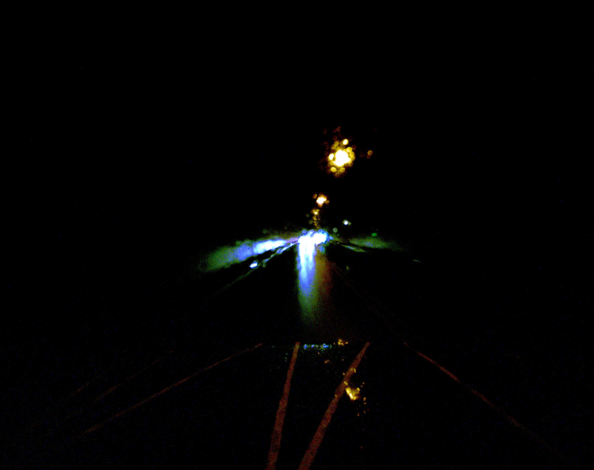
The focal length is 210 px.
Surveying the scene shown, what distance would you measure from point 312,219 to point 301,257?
100 feet

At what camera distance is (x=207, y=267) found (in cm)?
775

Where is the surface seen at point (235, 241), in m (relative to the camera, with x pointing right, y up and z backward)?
(-3.48, -0.24, -11.53)

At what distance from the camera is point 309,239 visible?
1693 inches

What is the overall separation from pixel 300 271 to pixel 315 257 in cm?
577

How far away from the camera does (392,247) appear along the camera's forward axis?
15552 millimetres

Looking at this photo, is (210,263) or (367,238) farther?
(367,238)

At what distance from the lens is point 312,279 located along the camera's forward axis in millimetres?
8024

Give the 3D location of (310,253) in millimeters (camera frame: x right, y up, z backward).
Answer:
(1105, -1459, -18394)

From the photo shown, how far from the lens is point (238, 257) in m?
11.5

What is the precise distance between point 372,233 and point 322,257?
305 inches

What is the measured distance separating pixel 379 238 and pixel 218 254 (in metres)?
14.1

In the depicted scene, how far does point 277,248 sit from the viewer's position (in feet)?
81.3

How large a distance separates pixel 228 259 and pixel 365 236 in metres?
16.8

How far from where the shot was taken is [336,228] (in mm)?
48678

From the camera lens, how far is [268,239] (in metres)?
21.7

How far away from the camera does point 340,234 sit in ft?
136

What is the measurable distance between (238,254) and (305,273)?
4.41m

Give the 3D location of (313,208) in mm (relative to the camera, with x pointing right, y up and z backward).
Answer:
(1932, 3664, -26786)
